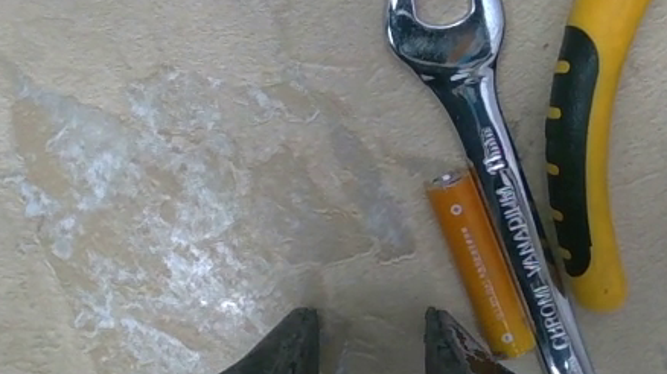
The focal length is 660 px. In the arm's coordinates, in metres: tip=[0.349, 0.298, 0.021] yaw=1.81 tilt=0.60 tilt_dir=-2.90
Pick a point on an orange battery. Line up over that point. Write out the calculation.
Orange battery: at (451, 190)
Spot straight below the gripper: (372, 306)
Error right in the image ≈ 0.017 m
Error up in the image ≈ 0.029 m
Image right, in the arm's axes = (cos(yaw), sin(yaw)) = (cos(1.81), sin(1.81)) = (-0.237, 0.972)
Image up, in the arm's axes = (-sin(yaw), cos(yaw)) = (-0.972, -0.237)
Move = error right × image right + error up × image up = 0.017 × (-0.237, 0.972) + 0.029 × (-0.972, -0.237) = (-0.032, 0.010) m
New position = tip + move = (0.349, 0.298) + (-0.032, 0.010) = (0.317, 0.308) m
Length of the move = √((-0.032)² + 0.010²) = 0.034 m
Lined up before moving (within 0.02 m)? 0.034 ≥ 0.02, so no
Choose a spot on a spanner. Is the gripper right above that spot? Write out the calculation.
Spanner: at (446, 50)
Spot straight below the gripper: (372, 306)
Error right in the image ≈ 0.015 m
Error up in the image ≈ 0.057 m
Image right, in the arm's axes = (cos(yaw), sin(yaw)) = (cos(1.81), sin(1.81)) = (-0.237, 0.972)
Image up, in the arm's axes = (-sin(yaw), cos(yaw)) = (-0.972, -0.237)
Move = error right × image right + error up × image up = 0.015 × (-0.237, 0.972) + 0.057 × (-0.972, -0.237) = (-0.059, 0.001) m
New position = tip + move = (0.349, 0.298) + (-0.059, 0.001) = (0.290, 0.299) m
Length of the move = √((-0.059)² + 0.001²) = 0.059 m
Lined up (within 0.02 m)? 0.059 ≥ 0.02, so no
